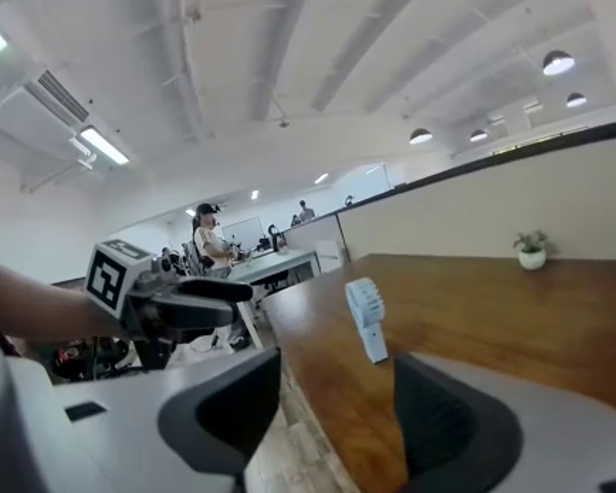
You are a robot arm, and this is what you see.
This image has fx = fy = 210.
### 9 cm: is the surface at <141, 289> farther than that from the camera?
yes

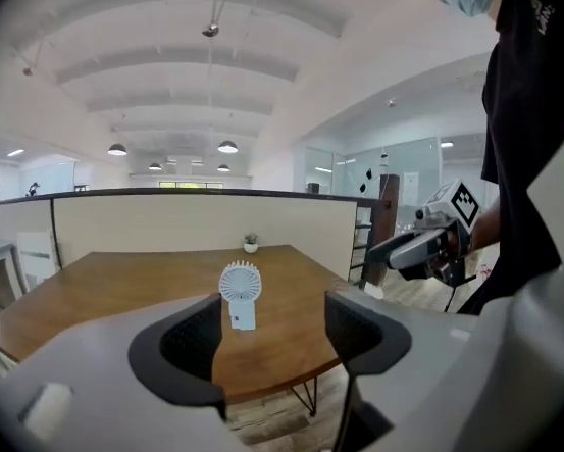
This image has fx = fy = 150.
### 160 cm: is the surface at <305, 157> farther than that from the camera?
yes

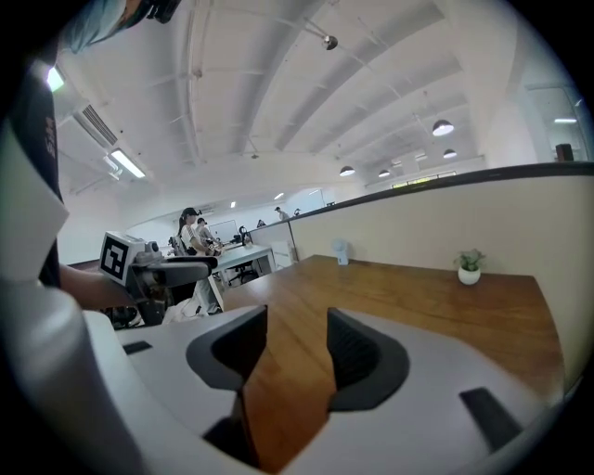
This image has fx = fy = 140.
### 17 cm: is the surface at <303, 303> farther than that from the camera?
yes

